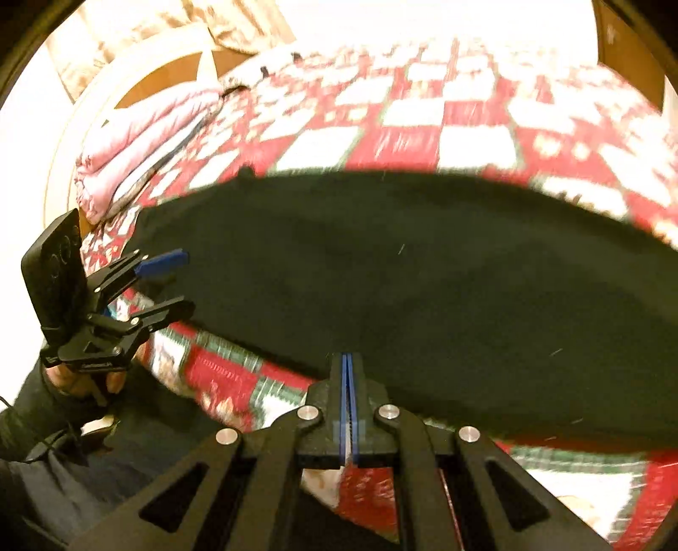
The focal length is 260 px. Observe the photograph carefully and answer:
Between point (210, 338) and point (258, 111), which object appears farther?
point (258, 111)

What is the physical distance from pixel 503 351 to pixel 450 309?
1.43 inches

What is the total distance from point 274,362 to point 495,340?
135mm

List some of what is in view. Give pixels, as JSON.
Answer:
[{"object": "pink folded blanket", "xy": [136, 140]}, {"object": "round wooden headboard", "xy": [85, 127]}]

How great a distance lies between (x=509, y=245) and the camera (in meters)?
0.127

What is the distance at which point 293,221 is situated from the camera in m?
0.193

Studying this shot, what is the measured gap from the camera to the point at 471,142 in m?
0.203

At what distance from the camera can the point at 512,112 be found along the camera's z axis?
212 mm

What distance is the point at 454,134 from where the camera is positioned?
21.8 cm

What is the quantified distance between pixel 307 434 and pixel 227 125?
658 millimetres

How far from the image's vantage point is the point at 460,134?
216mm

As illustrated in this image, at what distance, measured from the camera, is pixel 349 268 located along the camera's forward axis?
0.160 metres

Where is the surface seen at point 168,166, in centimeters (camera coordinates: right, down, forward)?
(-44.6, -32.1, 50.0)

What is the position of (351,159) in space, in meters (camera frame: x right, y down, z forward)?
(0.009, -0.132, 0.235)

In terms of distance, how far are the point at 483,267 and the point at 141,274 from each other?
11.30 inches

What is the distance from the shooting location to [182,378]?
0.207 metres

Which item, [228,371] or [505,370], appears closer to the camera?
[505,370]

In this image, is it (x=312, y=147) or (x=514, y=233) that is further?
(x=312, y=147)
